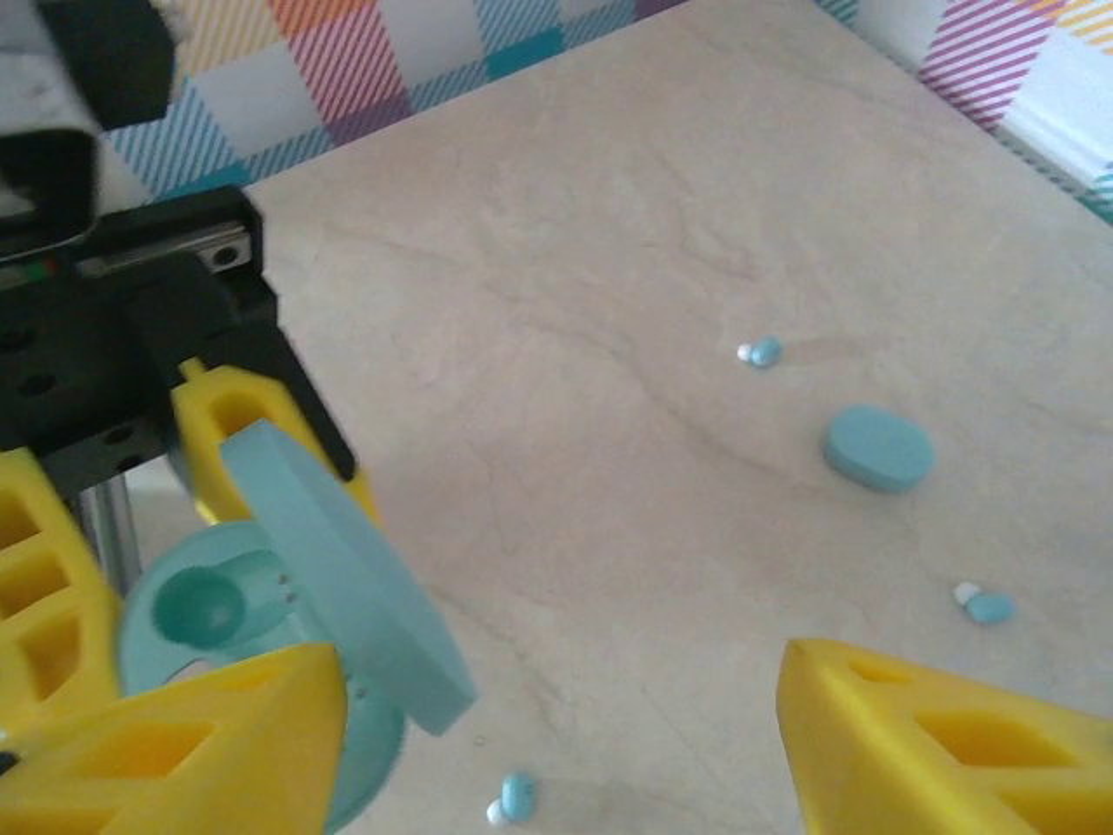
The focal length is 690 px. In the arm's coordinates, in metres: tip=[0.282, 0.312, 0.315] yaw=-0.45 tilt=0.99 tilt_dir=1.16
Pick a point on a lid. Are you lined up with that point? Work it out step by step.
Lid: at (339, 573)
Where the gripper would land if lowered vertically: (600, 778)
Error right in the picture: about -0.032 m
Error up in the picture: about 0.015 m
Picture right, in the arm's axes = (cos(yaw), sin(yaw)) = (cos(-0.45), sin(-0.45)) = (0.900, -0.435)
Picture up, in the arm's axes = (-sin(yaw), cos(yaw)) = (0.435, 0.900)
Move = error right * picture right + error up * picture up = -0.032 * (0.900, -0.435) + 0.015 * (0.435, 0.900) = (-0.022, 0.027) m
New position = tip + move = (0.282, 0.312) + (-0.022, 0.027) = (0.260, 0.339) m
Length of the move = sqrt((-0.022)^2 + 0.027^2) = 0.035 m
Lined up (within 0.02 m)? 0.035 >= 0.02, so no
